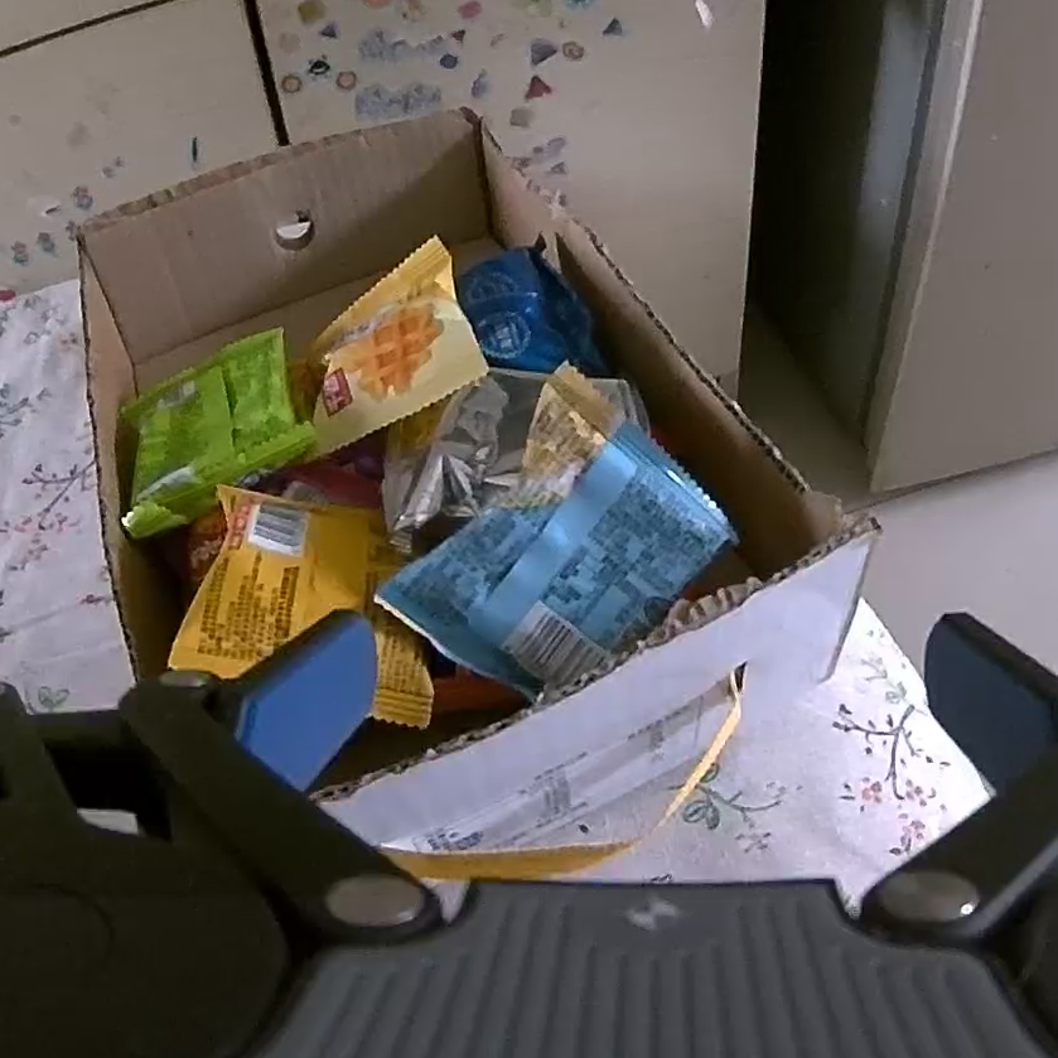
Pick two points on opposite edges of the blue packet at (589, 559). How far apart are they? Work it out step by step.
Actual size ≈ 8.1 cm
Edges: (448, 655), (697, 486)
Size in pixels = √((697 - 448)² + (655 - 486)²) = 301 px
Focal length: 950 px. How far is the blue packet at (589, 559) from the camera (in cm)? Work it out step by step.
Depth = focal length · actual size / size in pixels = 950 · 8.1 / 301 = 25.6 cm
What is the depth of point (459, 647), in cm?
23.4
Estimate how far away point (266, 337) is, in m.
0.326
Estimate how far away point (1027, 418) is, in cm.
64.4
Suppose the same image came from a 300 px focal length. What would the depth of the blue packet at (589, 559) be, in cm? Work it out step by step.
Depth = focal length · actual size / size in pixels = 300 · 8.1 / 301 = 8.1 cm
